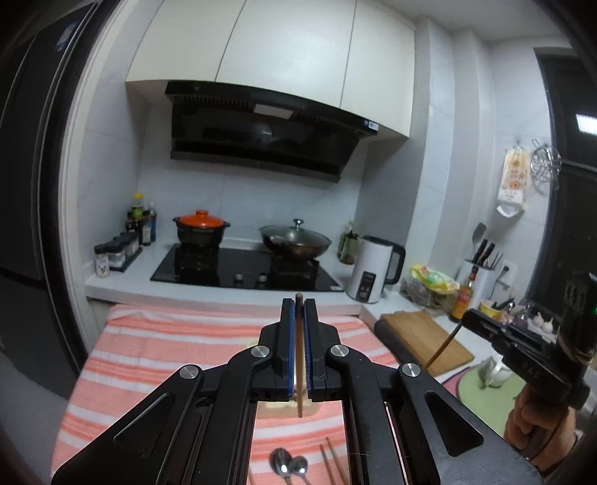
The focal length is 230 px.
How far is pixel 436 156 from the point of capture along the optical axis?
0.85 meters

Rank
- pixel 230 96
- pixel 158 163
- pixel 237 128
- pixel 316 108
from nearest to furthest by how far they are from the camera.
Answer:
pixel 230 96 → pixel 316 108 → pixel 237 128 → pixel 158 163

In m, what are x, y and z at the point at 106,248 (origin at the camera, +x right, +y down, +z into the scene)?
(-0.662, 0.007, 0.601)

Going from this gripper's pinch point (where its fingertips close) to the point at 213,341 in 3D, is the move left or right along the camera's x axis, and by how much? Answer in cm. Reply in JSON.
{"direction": "left", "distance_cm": 22.9}

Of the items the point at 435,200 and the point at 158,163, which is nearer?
the point at 435,200

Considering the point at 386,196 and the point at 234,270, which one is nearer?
the point at 234,270

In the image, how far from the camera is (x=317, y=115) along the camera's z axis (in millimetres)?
801

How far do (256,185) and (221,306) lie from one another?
0.72 m

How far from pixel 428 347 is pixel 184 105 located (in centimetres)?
127.0

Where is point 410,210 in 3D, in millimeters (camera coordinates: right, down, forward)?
(507, -157, 922)

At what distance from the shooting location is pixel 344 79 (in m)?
0.76

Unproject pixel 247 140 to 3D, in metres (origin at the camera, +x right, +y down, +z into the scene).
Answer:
(-0.224, -0.481, 0.955)

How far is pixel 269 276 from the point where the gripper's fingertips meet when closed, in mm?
826

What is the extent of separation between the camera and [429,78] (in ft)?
2.41

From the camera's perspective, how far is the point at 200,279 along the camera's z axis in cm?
78.2

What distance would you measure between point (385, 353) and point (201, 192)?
3.631ft

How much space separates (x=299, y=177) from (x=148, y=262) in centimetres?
88.0

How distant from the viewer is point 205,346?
0.54 metres

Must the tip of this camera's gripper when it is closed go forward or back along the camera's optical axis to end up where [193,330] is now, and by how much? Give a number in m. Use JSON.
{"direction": "forward", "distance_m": 0.458}

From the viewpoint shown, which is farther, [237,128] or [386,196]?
[386,196]

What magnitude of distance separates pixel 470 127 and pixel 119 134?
153.7 cm

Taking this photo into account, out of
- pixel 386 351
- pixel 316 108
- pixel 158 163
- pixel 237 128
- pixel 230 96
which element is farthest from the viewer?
pixel 158 163

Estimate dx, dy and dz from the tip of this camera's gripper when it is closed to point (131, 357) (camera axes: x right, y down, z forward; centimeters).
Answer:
(-41.0, 24.2, 28.2)

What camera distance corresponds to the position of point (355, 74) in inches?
30.15

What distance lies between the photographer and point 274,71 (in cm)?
68.8

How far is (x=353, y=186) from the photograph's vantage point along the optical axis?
52.45 inches

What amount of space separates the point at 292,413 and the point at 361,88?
44.94 inches
